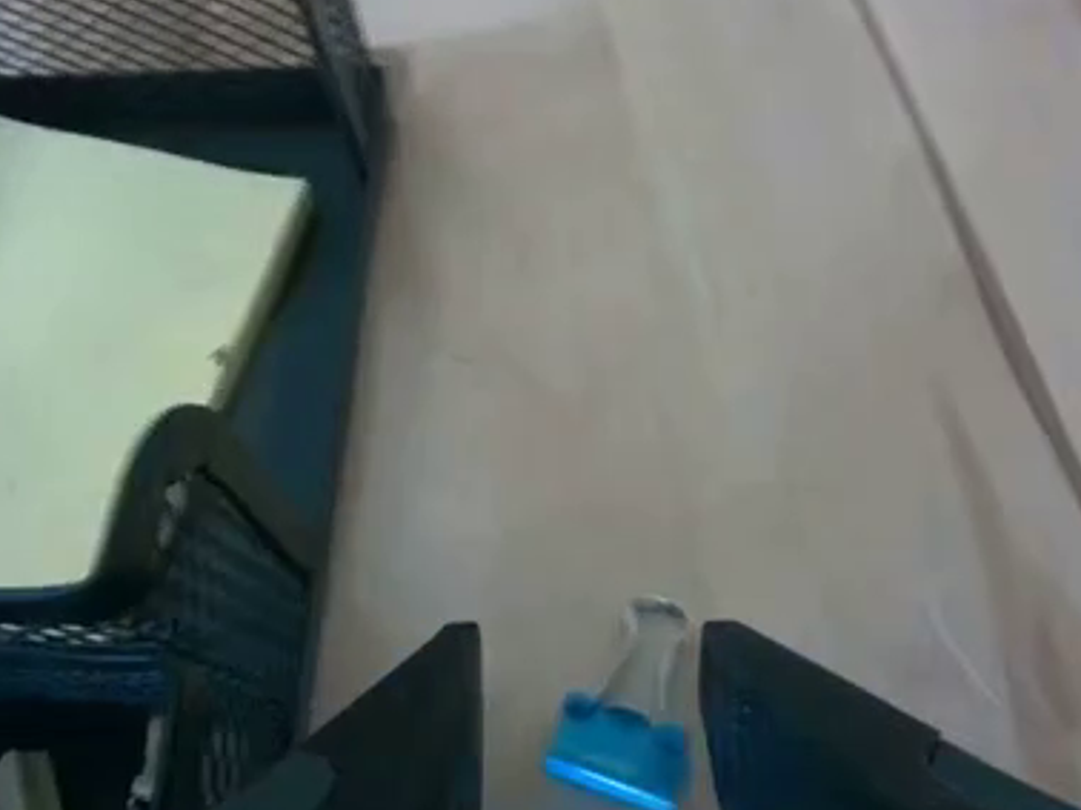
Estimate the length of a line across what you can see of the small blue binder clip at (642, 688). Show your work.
Physical size ~ 2.5 cm
Endpoints: (608, 794), (672, 601)
Size in the image = sqrt((672 - 608)**2 + (794 - 601)**2) = 203 px
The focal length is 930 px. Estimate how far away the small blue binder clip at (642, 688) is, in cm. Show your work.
Depth = focal length * physical size / size in the image = 930 * 2.5 / 203 = 11.5 cm
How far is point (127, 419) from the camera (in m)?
0.128
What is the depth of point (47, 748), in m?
0.114
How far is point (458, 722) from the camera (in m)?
0.087
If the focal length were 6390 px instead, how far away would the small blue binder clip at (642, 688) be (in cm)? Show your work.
Depth = focal length * physical size / size in the image = 6390 * 2.5 / 203 = 78.7 cm
